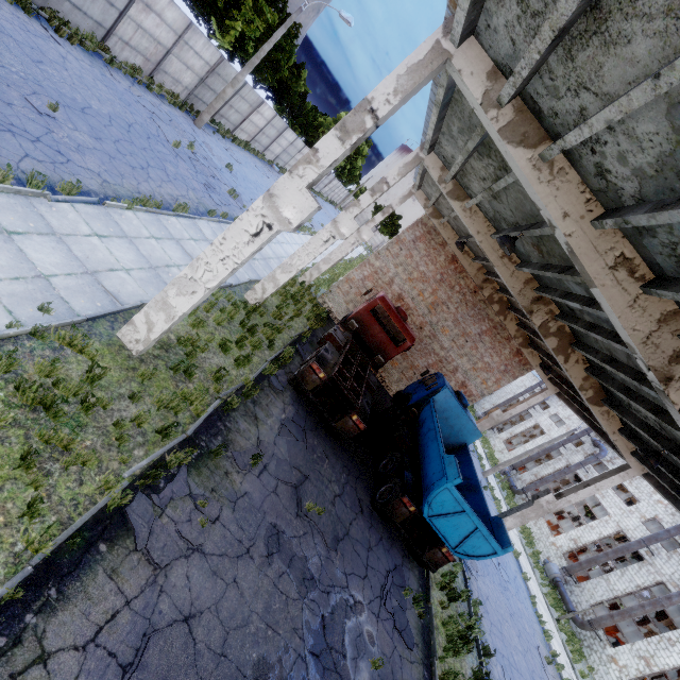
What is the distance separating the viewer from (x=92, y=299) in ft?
23.1

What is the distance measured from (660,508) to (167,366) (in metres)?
37.9

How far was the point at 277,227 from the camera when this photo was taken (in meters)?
5.89

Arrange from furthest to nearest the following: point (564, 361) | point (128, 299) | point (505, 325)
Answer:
point (505, 325) → point (564, 361) → point (128, 299)

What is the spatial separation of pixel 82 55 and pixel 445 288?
18847 mm

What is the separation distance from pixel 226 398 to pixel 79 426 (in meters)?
3.46

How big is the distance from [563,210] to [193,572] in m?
8.11

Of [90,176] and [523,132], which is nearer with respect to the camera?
[523,132]

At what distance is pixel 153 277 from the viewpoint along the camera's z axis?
903 centimetres

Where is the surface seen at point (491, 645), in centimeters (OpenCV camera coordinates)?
(562, 1134, 1262)

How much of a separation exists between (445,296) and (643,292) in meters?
13.9

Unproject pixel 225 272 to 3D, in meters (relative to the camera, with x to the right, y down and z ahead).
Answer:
(-2.10, -1.24, 6.26)

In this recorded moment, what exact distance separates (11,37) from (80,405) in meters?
12.3

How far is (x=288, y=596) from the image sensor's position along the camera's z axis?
265 inches

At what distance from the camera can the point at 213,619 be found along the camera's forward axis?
535cm

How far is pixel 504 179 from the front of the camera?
6629 millimetres

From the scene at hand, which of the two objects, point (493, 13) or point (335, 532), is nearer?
point (493, 13)

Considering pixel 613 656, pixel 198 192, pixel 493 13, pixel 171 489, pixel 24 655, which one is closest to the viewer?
pixel 24 655

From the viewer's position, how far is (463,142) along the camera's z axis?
795cm

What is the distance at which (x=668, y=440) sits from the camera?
882 centimetres

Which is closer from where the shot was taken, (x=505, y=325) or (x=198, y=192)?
(x=198, y=192)

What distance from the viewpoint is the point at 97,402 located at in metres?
5.62

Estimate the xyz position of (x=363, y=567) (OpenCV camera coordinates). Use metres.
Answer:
(0.64, 6.14, 9.16)
